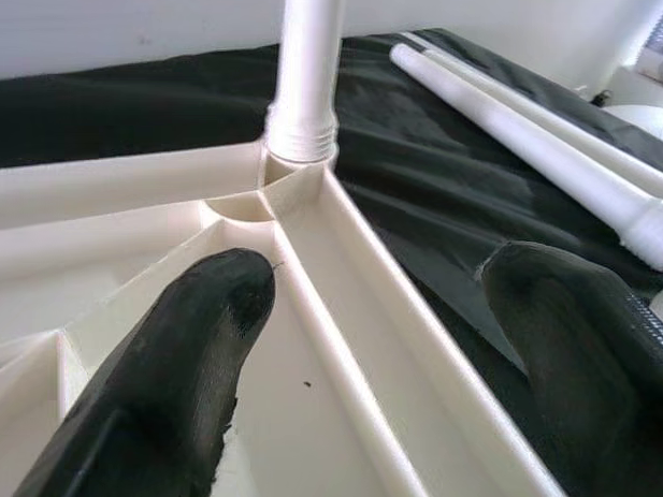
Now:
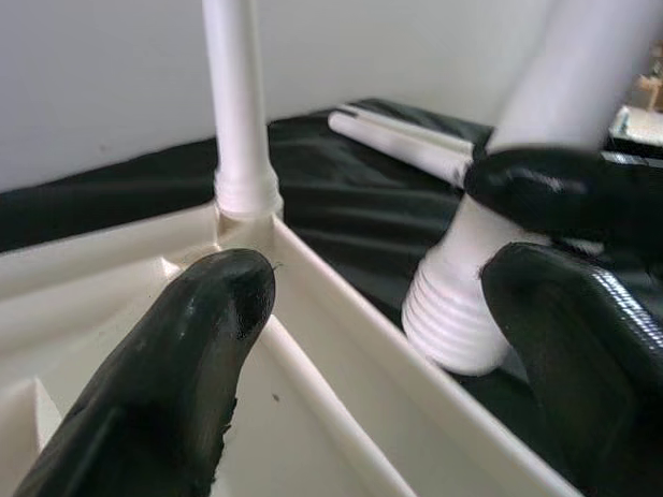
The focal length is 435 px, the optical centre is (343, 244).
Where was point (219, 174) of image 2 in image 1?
[274, 110]
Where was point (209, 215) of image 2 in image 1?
[255, 155]
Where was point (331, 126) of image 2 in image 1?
[393, 58]
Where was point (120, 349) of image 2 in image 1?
on the gripper
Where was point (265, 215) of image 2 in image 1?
[317, 164]
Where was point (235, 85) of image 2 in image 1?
[311, 9]
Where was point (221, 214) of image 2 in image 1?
[270, 156]
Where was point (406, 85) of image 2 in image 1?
[479, 20]
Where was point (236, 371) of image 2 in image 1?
on the gripper
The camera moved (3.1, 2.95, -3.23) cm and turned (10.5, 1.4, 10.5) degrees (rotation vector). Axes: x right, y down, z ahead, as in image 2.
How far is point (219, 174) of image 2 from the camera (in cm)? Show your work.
Match in image 1: (274, 110)
Lens distortion: small
With the camera's turn undone = (274, 110) rotated by (-10.5, -1.4, -10.5) degrees = (250, 208)
Disparity in y = 208 - 174 = 34 px
Pixels from centre = 208 - 244 = -36 px
Depth = (focal length * move down - pixels from centre * move ahead) / disparity = (435 * 2.95 - (-36) * (-3.23)) / 34 = (1283.25 - 116.28) / 34 = 1166.97 / 34 = 34.3 cm
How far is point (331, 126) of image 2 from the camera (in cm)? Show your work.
Match in image 1: (393, 58)
Lens distortion: small
With the camera's turn undone = (393, 58) rotated by (-10.5, -1.4, -10.5) degrees = (354, 142)
Disparity in x = 354 - 331 = 23 px
Pixels from centre = 354 - 343 = 11 px
Depth = (focal length * move right - pixels from centre * move ahead) / disparity = (435 * 3.1 - 11 * (-3.23)) / 23 = (1348.5 - (-35.53)) / 23 = 1384.03 / 23 = 60.2 cm
